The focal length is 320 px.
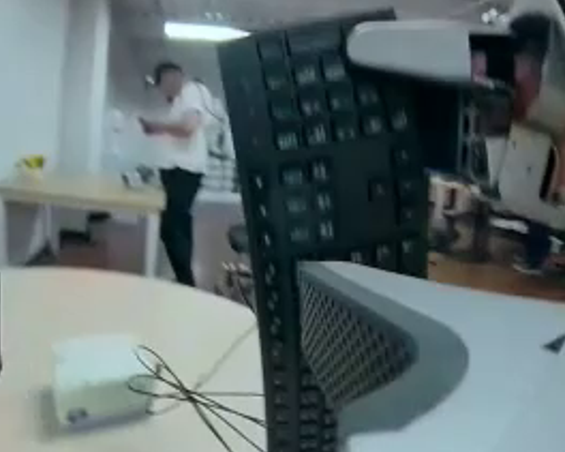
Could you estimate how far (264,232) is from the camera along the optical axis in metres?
0.208

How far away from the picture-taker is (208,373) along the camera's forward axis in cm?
57.1

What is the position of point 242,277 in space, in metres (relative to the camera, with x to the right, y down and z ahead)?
(-0.318, 0.437, 2.863)

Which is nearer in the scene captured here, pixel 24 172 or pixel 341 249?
pixel 341 249

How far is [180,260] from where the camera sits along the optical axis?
228.4 centimetres

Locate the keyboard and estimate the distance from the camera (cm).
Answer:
(324,191), 20.5 cm

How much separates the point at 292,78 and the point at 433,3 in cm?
491.2

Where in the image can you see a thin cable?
(187,393)

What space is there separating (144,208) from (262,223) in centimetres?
166.0

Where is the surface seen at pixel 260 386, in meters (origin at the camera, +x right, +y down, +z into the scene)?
(-0.025, 0.269, 0.566)

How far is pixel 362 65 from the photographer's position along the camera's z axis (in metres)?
0.186

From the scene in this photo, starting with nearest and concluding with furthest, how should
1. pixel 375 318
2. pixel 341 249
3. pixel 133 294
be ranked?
1. pixel 375 318
2. pixel 341 249
3. pixel 133 294

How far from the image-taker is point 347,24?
0.590 ft

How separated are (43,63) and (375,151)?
2635 mm

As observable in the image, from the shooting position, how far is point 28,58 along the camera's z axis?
1477mm

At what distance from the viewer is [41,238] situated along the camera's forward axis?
241.6 centimetres

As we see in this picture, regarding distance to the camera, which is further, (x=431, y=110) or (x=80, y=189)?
(x=80, y=189)

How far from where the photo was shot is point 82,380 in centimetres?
37.4

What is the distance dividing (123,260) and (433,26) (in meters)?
3.152
